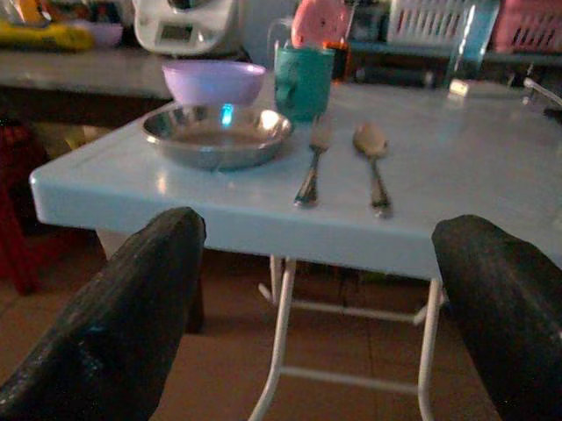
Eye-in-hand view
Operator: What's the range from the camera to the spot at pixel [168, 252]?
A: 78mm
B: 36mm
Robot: A: 78mm
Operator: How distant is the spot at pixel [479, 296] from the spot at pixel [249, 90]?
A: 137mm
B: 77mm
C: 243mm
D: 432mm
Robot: D: 432mm
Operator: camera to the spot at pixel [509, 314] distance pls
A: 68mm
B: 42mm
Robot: A: 68mm
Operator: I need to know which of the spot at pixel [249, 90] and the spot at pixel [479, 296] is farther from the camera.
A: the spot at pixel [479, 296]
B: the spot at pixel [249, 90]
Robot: B: the spot at pixel [249, 90]
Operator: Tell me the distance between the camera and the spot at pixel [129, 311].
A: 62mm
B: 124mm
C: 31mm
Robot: A: 62mm
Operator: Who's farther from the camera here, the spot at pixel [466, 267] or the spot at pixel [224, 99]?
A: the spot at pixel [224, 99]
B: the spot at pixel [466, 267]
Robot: A: the spot at pixel [224, 99]
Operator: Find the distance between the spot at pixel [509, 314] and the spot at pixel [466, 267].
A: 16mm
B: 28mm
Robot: A: 16mm
